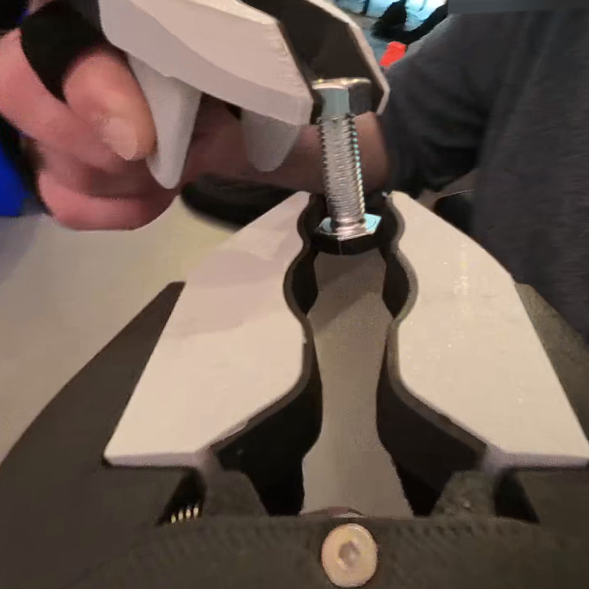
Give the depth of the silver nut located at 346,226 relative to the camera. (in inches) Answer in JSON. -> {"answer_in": 4.5}
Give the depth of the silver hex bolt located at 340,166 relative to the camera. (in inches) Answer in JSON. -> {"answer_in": 4.2}
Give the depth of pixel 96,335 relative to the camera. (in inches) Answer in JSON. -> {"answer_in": 11.8}
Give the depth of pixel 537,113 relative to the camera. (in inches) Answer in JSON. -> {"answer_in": 10.8}
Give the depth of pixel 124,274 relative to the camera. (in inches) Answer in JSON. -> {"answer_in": 13.3}
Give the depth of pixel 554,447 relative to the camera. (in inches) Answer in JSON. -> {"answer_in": 2.5}
